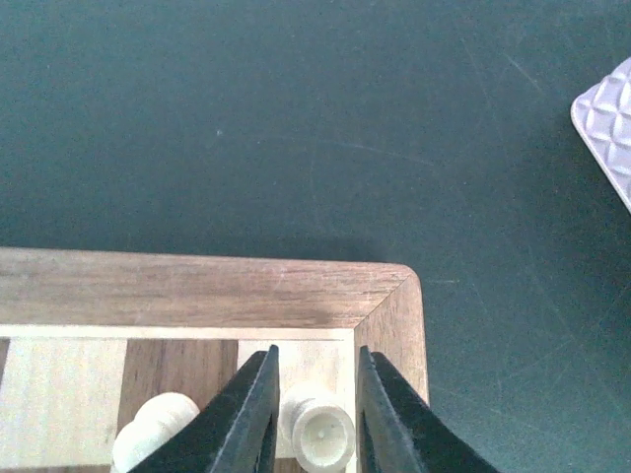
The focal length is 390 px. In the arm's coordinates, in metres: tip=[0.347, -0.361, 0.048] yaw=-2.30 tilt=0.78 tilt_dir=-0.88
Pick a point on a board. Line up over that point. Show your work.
Board: at (197, 286)
Spot straight below the gripper: (313, 371)
Error right in the image: about -0.033 m
Error up in the image: about 0.022 m
Image right, in the arm's axes = (cos(yaw), sin(yaw)) = (cos(-2.30), sin(-2.30)) = (-0.666, -0.746)
Image up, in the arm's axes = (-sin(yaw), cos(yaw)) = (0.746, -0.666)
Move = error right * image right + error up * image up = -0.033 * (-0.666, -0.746) + 0.022 * (0.746, -0.666) = (0.038, 0.010) m
Target = tip + move = (0.347, -0.361) + (0.038, 0.010) = (0.385, -0.351) m
Distance to move = sqrt(0.038^2 + 0.010^2) = 0.039 m
Lined up to begin with (within 0.02 m)? 0.039 >= 0.02, so no
